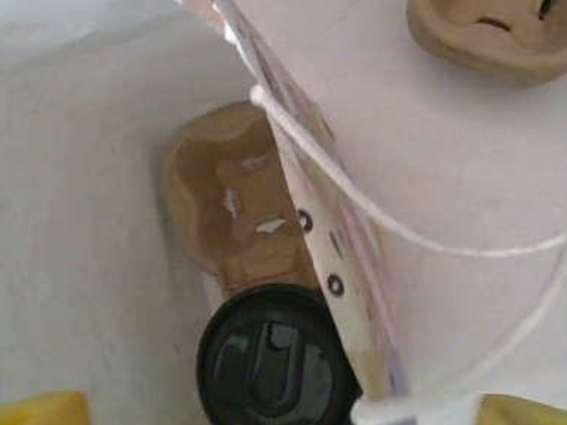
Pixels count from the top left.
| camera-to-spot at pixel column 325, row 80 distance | 40.7 centimeters |
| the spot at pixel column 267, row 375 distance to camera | 29.0 centimeters |
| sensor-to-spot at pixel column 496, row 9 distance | 34.8 centimeters |
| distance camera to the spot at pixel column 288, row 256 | 36.8 centimeters |
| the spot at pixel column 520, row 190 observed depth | 37.7 centimeters |
